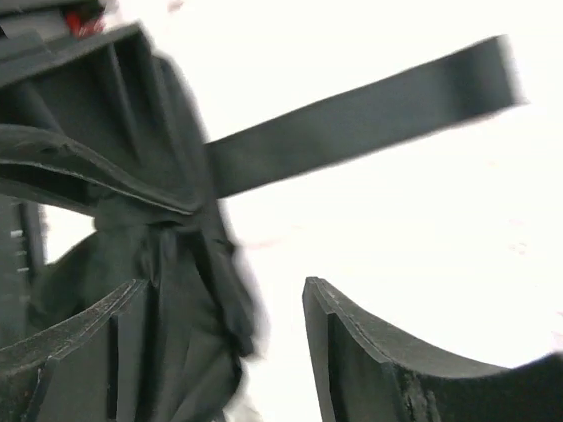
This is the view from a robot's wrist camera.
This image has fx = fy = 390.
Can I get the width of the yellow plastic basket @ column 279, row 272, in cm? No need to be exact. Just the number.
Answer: Not in the image.
